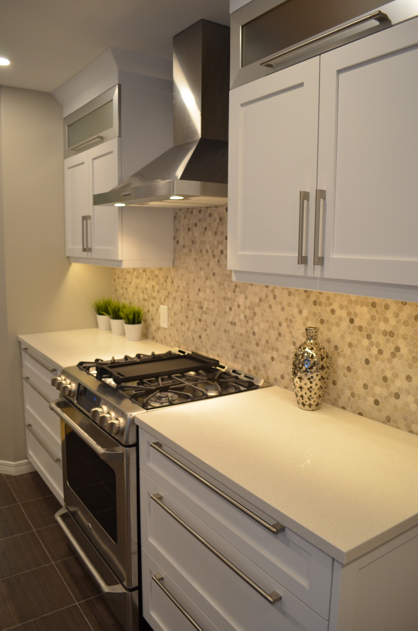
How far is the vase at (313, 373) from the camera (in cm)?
170.8
